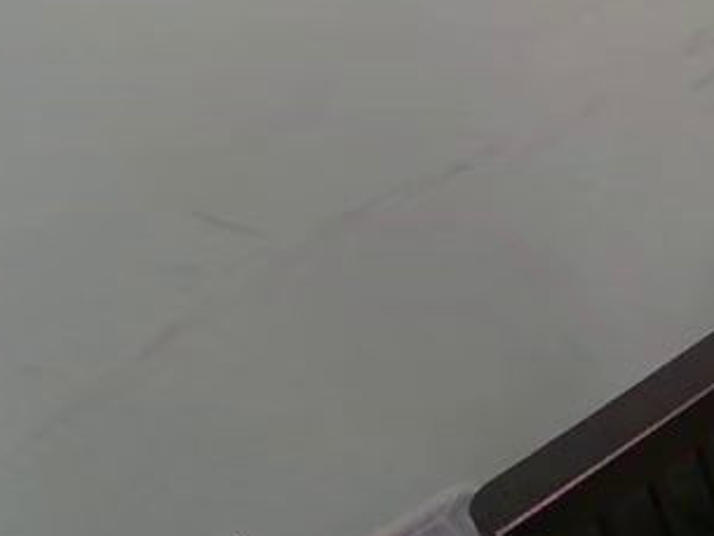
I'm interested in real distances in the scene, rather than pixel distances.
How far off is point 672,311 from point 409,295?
0.524 ft

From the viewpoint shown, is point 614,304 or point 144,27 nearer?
point 144,27

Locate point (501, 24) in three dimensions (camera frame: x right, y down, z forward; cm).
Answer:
(6.8, -11.6, 43.2)

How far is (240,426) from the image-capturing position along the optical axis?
48.8 centimetres

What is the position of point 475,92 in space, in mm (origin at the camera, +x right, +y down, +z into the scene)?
(57, -84, 443)

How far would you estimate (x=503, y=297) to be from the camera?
1.607 feet

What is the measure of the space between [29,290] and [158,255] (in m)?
0.057

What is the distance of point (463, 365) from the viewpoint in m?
0.502

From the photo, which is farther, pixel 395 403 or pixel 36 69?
pixel 395 403

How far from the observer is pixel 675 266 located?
1.670 ft

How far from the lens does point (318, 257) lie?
18.17 inches

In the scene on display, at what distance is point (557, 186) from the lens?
1.550 ft

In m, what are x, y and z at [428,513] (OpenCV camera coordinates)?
(0.040, 0.133, 0.522)

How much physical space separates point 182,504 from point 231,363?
81mm

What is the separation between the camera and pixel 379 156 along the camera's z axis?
0.446 m

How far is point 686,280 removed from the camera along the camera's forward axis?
0.514 metres

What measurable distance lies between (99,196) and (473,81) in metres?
0.177

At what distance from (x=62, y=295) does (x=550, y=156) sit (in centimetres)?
24.0

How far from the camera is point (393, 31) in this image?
422mm

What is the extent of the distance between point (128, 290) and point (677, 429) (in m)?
0.256
